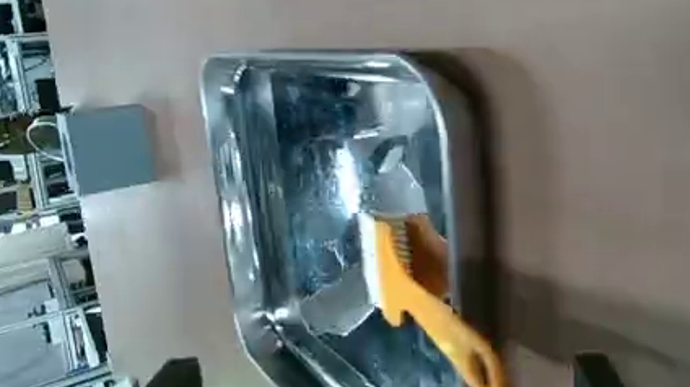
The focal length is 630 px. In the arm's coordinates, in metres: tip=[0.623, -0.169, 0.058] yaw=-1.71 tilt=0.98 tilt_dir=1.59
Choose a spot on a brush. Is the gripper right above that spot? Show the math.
Brush: pixel (427, 306)
Going straight down, the gripper lands at: (568, 289)
Gap right in the image ≈ -0.045 m
Gap up in the image ≈ -0.019 m
Image right, in the arm's axes = (cos(yaw), sin(yaw)) = (cos(-1.71), sin(-1.71)) = (-0.139, -0.990)
Image up, in the arm's axes = (-sin(yaw), cos(yaw)) = (0.990, -0.139)
Move = gap right × image right + gap up × image up = -0.045 × (-0.139, -0.990) + (-0.019) × (0.990, -0.139) = (-0.013, 0.047) m
New position = tip + move = (0.623, -0.169) + (-0.013, 0.047) = (0.610, -0.122) m
Distance to move = √((-0.013)² + 0.047²) = 0.049 m
Lined up (within 0.02 m)? 0.049 ≥ 0.02, so no
